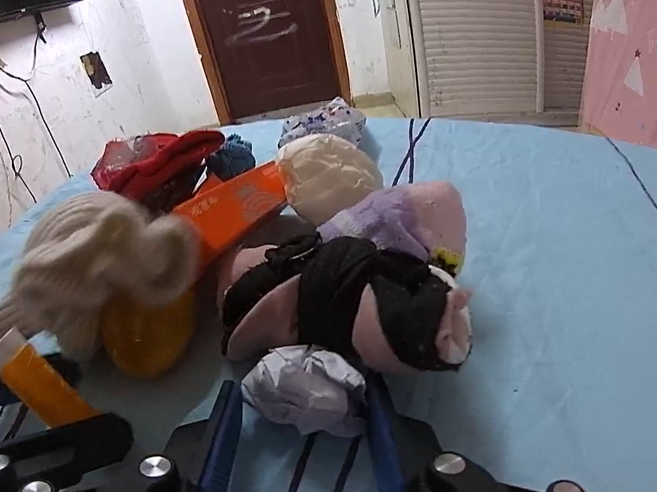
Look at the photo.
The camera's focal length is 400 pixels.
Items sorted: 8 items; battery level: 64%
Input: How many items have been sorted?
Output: 8 items have been sorted.
Input: What does the crumpled paper ball at pixel <305, 385> measure across? Measure in centimeters. Format: JSON
Output: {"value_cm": 3.5}
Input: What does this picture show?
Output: It shows a gripper at a crumpled pale ball in front of a heap of cloth items and other objects on a light blue cloth.
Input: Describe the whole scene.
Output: A pile of mixed items, including cloth bundles, an orange box and crumpled paper, sits on a light blue cloth. Dark gripper jaws reach in from the bottom of the view around a crumpled pale ball. Behind the pile are a dark brown door, a scuffed white wall and a pink patterned surface.
Input: Give me the direct distance from the crumpled paper ball at pixel <305, 385> to the object at pixel <40, 378>. Measure in centimeters. Format: JSON
Output: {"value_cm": 8.3}
